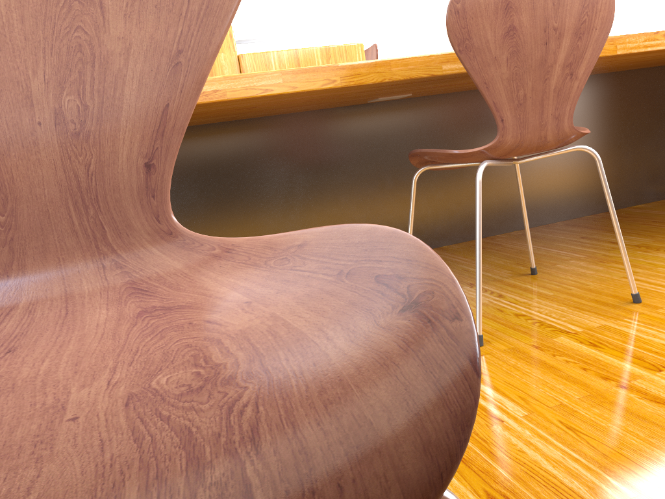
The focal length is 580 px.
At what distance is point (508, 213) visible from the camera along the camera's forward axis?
2.24m

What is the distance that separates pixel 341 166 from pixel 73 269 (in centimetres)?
167

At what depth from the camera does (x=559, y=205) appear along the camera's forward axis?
7.59ft

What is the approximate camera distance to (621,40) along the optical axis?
4.69 ft

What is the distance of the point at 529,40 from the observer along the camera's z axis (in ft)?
3.68

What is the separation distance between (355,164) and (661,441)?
4.65 feet

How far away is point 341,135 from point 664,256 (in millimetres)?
1059

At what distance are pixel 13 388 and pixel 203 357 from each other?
9 cm

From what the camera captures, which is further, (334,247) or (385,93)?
(385,93)

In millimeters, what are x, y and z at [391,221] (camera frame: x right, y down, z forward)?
(216, -103, 2095)

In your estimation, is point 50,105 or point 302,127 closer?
point 50,105

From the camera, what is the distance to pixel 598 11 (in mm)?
1167

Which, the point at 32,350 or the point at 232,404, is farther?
the point at 32,350

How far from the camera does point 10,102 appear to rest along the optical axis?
1.24 feet

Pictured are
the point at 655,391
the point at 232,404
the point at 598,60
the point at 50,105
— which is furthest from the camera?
the point at 598,60

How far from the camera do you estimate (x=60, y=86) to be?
0.39 metres

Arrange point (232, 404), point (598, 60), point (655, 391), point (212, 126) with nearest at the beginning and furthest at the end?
point (232, 404) → point (655, 391) → point (598, 60) → point (212, 126)

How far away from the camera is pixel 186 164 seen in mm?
1845

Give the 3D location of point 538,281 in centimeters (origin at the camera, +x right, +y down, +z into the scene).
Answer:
(56, 9, 156)

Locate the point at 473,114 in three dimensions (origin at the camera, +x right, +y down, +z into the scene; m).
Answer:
(0.52, -0.50, 2.14)

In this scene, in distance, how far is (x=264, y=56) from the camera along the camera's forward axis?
210cm

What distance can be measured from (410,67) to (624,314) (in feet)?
2.32

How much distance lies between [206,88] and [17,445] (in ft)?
3.39
